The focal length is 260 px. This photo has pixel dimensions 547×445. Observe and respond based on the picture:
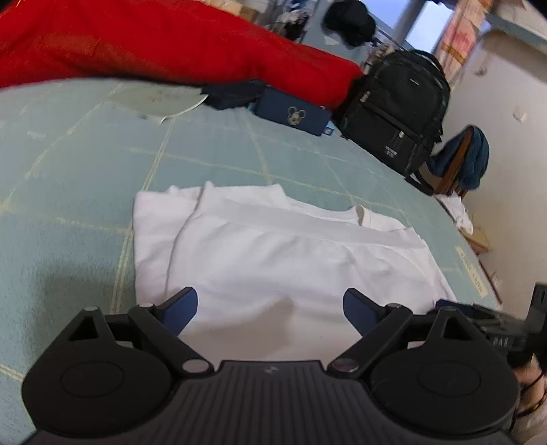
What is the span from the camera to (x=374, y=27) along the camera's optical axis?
4.515 feet

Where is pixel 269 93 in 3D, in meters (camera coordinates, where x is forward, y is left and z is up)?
(0.552, 0.003, 0.331)

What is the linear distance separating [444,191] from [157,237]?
1.548 m

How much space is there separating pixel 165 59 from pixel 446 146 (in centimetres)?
143.8

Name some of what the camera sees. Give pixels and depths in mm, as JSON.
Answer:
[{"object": "white T-shirt", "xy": [274, 253], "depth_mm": 262}, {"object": "bed", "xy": [68, 178], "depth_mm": 214}, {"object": "black backpack", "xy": [400, 110], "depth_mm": 685}, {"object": "long red bolster", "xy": [164, 45], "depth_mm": 486}]

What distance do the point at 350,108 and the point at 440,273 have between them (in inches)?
24.34

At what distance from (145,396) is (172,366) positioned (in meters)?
0.014

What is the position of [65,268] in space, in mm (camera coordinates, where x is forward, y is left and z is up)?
(154, 165, -30)

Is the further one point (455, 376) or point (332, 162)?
point (332, 162)

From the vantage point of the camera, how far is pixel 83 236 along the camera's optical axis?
182mm

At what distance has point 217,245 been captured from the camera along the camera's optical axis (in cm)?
23.5

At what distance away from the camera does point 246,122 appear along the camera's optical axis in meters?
0.519

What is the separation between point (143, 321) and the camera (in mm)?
80

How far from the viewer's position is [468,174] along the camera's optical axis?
43.74 inches

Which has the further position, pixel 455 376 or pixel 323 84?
pixel 323 84

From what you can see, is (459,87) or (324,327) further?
(459,87)

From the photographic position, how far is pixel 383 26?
1956 millimetres

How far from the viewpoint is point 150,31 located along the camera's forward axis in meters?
0.464
